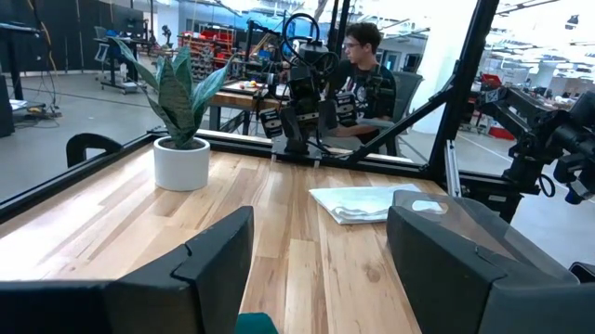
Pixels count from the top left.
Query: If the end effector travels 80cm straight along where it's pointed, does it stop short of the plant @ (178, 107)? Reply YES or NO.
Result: NO.
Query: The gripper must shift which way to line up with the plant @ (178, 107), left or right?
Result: left
